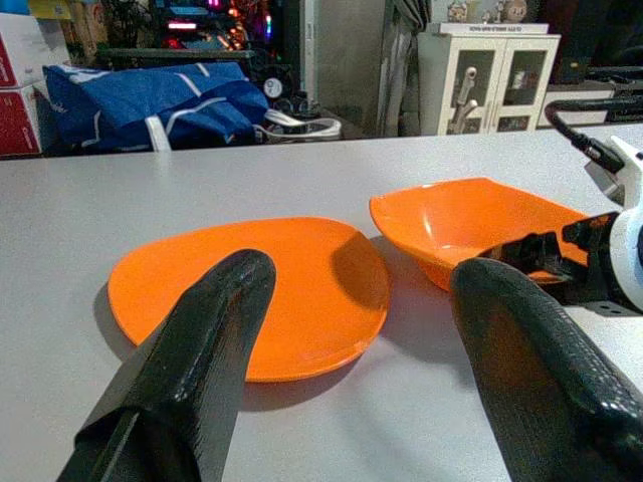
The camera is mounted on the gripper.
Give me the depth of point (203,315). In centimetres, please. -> ~7.0 cm
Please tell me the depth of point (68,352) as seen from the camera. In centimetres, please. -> ~27.9 cm
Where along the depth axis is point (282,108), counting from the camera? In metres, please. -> ~0.962 m
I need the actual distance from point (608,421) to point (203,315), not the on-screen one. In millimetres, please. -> ~62 mm
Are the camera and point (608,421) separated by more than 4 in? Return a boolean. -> false
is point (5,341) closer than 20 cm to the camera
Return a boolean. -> false
